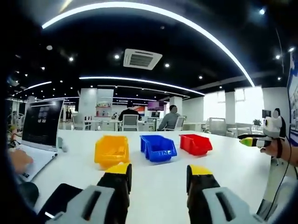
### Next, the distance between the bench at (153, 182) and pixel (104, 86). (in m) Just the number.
5.38

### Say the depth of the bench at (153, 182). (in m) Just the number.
0.23

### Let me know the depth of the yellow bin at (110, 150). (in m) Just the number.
0.40

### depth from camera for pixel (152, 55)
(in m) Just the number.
2.05

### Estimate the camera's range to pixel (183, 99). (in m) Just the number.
6.09

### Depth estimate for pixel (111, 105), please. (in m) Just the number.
3.73

